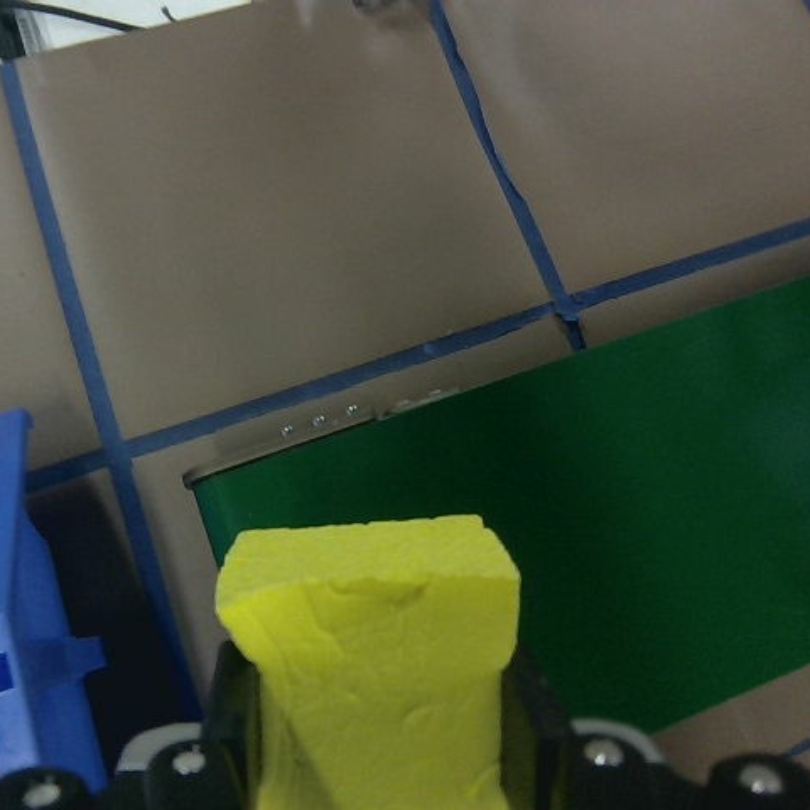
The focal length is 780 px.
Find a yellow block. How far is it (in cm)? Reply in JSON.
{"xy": [375, 628], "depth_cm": 14.1}
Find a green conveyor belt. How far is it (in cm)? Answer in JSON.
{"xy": [655, 473], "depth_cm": 31.9}
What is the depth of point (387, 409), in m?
0.39
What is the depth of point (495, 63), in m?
0.45
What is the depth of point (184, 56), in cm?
44.0
